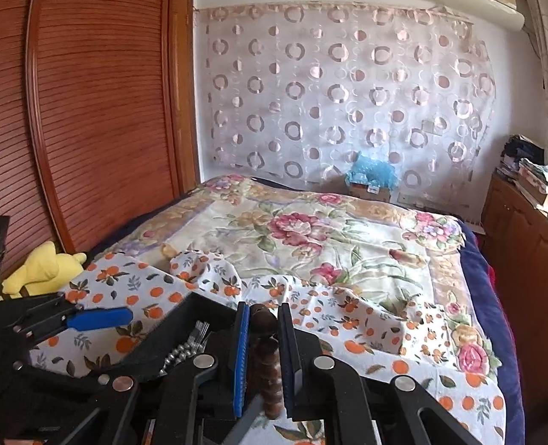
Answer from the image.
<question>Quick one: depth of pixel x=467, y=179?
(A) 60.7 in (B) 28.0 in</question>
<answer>(A) 60.7 in</answer>
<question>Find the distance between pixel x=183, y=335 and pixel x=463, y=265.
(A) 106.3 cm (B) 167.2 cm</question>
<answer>(A) 106.3 cm</answer>
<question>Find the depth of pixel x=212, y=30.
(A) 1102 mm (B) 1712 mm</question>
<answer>(B) 1712 mm</answer>
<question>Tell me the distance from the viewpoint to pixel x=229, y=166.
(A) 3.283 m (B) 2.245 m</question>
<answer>(B) 2.245 m</answer>
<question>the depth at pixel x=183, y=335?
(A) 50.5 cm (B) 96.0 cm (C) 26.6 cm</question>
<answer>(C) 26.6 cm</answer>
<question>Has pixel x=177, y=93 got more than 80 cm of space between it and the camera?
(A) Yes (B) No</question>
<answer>(A) Yes</answer>
